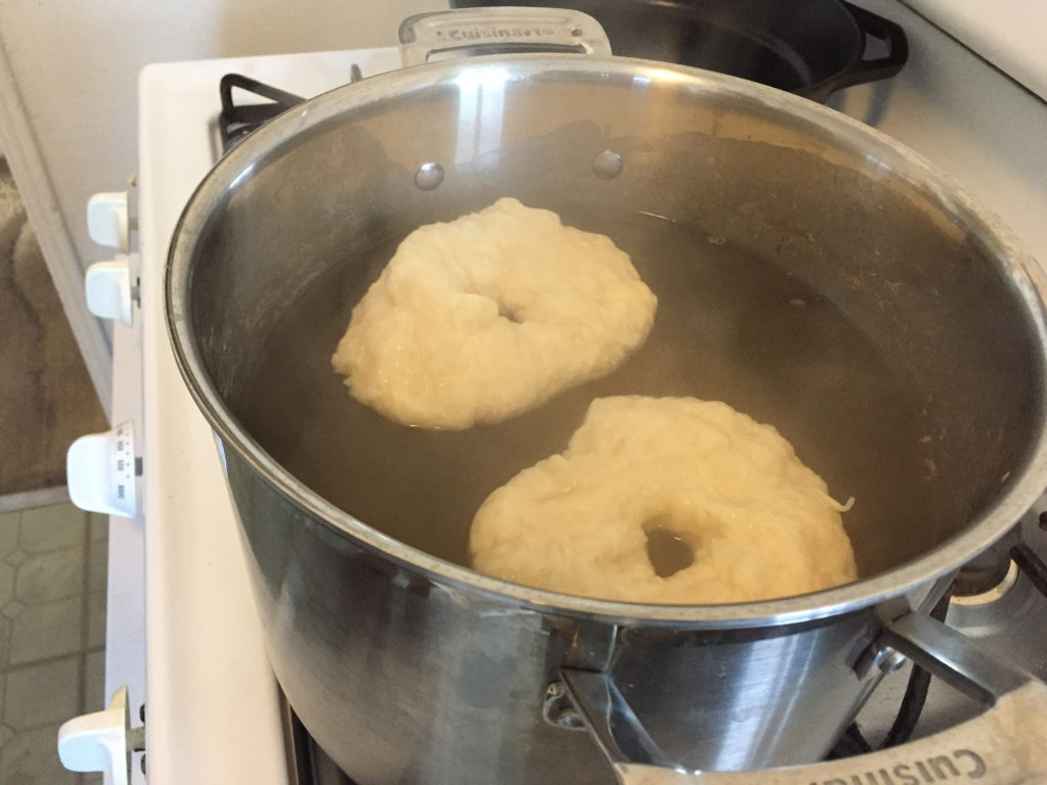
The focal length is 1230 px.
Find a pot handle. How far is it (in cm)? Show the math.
Position in the image: (499, 34)
Edge pixels: (399, 36), (606, 34)
Apparent span = sqrt((606 - 399)**2 + (36 - 34)**2) = 207 px
Actual span ~ 9.0 cm
Distance = focal length * actual span / apparent span = 1230 * 9.0 / 207 = 53.5 cm
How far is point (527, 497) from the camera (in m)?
0.47
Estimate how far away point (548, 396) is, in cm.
53.2
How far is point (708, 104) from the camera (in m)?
0.52
